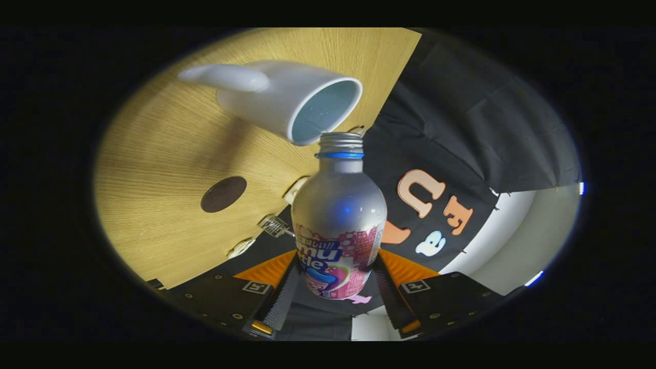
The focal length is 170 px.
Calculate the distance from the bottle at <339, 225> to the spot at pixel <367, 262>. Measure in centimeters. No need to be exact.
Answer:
5 cm
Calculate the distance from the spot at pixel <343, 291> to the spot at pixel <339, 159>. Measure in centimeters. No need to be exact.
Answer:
12 cm
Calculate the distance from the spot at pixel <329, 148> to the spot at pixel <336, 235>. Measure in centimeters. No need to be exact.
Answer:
6 cm
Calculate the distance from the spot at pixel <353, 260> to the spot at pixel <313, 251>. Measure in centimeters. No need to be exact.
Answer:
3 cm
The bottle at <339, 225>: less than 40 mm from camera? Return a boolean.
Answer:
False
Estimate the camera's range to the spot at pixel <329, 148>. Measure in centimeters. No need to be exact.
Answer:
10 cm
